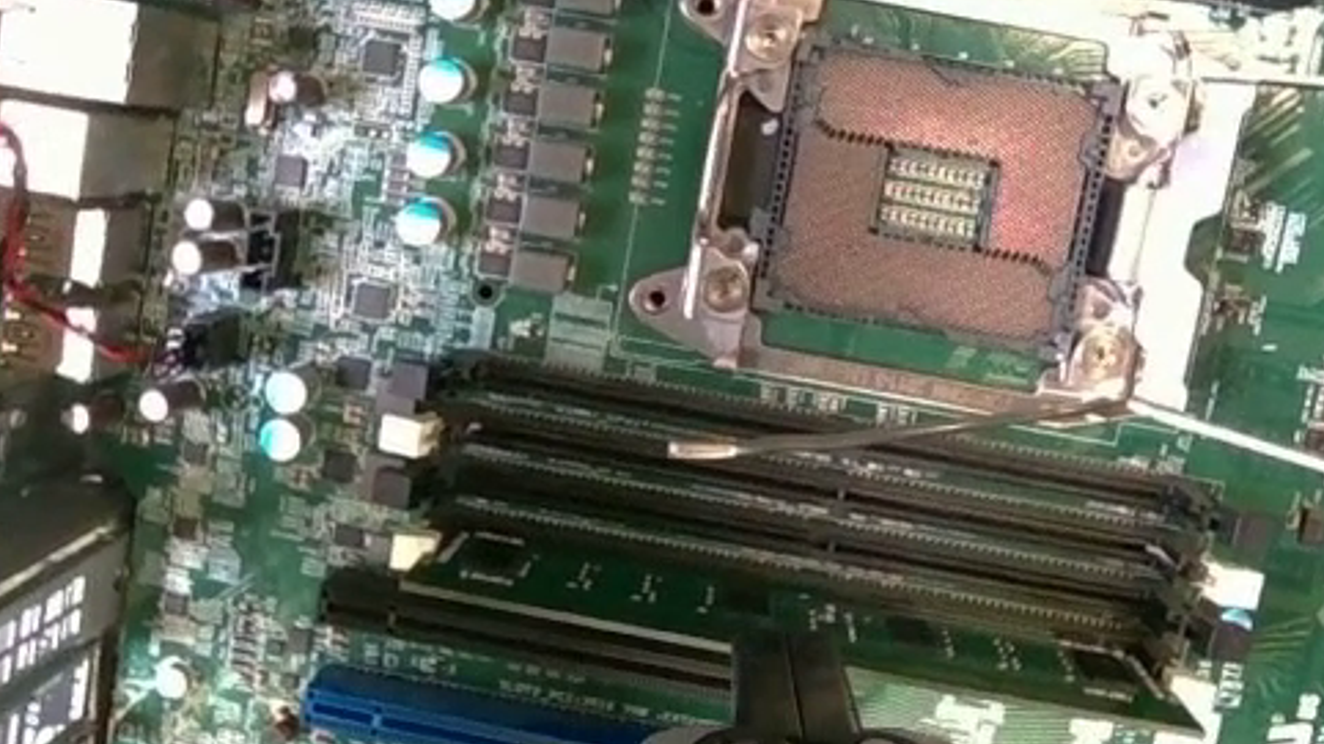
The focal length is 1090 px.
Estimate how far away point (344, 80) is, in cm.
20.6
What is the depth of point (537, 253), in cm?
20.1
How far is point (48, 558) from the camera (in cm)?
19.2
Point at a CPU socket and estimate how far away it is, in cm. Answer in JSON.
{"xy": [943, 221], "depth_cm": 20.1}
